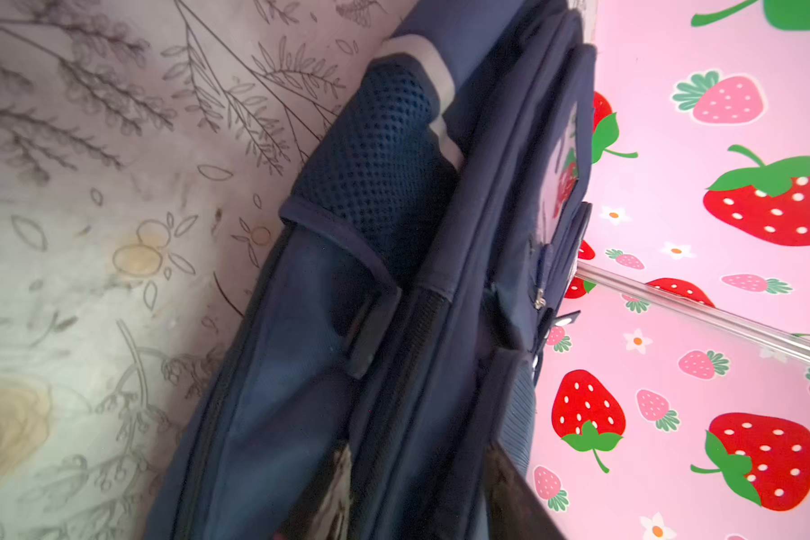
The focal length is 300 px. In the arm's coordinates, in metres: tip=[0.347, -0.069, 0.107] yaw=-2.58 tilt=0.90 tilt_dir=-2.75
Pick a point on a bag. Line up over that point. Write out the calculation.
Bag: at (370, 392)
Where the gripper would land: (385, 430)
Offset right in the image ≈ 0.006 m, after correcting for the viewing angle (in raw pixels, the point is left of the landing spot)
Offset up in the image ≈ 0.000 m
Image right, in the arm's axes = (cos(yaw), sin(yaw)) = (cos(-2.58), sin(-2.58)) = (-0.846, -0.533)
Image up, in the arm's axes = (-sin(yaw), cos(yaw)) = (0.533, -0.846)
Move = offset right × image right + offset up × image up = 0.006 × (-0.846, -0.533) + 0.000 × (0.533, -0.846) = (-0.005, -0.003) m
New position = tip + move = (0.347, -0.069) + (-0.005, -0.003) = (0.342, -0.072) m
Length of the move = √((-0.005)² + (-0.003)²) = 0.006 m
Lined up already (within 0.02 m)? 0.006 < 0.02, so yes
